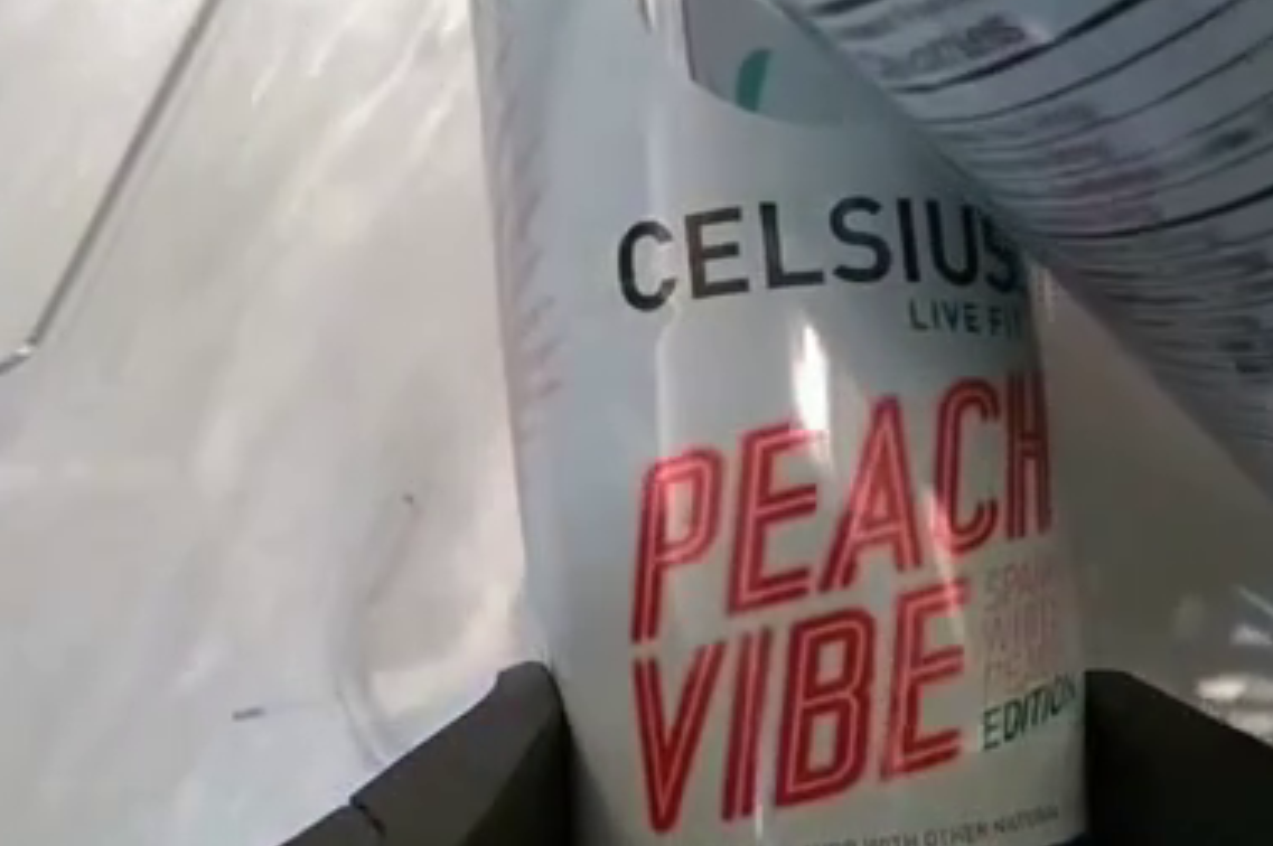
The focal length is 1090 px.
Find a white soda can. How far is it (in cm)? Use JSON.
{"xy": [797, 572], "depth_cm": 8.0}
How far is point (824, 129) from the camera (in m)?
0.081
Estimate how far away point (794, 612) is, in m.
0.080
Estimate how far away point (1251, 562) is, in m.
0.151
